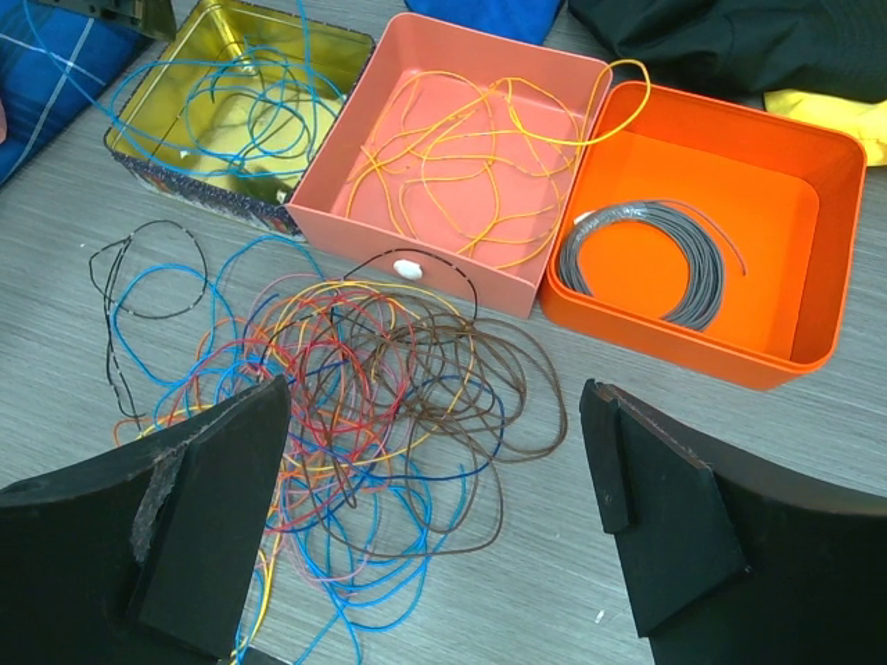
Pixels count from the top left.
**If the camera pans steadily, which direction, left or right, keeps the orange box at <780, 180> in view the longest?
1: left
2: right**
2: right

**If someone said the camera shows the grey coil on the gripper's right, would you disagree or agree?
1: agree
2: disagree**
1: agree

**If this photo were printed on thin paper, held up to a light and viewed from the back, on which side would the grey coil be: right or left?
1: right
2: left**
2: left

